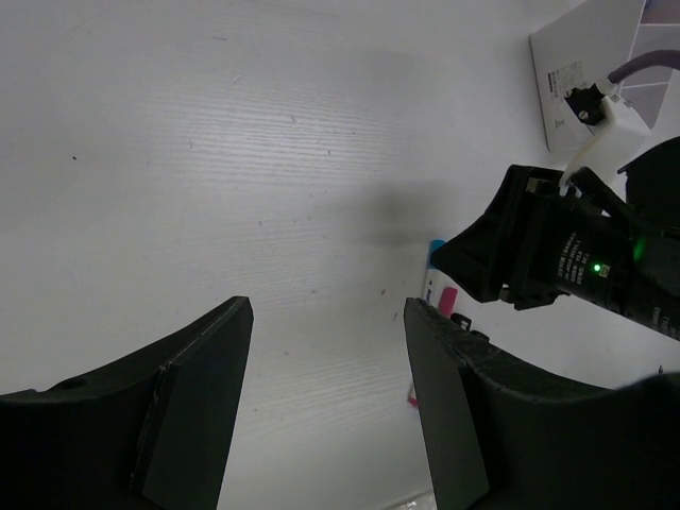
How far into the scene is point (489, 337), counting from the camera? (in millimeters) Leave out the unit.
451
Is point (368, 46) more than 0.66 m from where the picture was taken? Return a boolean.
False
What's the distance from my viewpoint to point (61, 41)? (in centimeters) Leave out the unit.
27.4
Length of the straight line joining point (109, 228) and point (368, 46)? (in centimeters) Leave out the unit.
27.2
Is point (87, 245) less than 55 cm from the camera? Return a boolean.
True
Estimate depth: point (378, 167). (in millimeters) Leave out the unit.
386
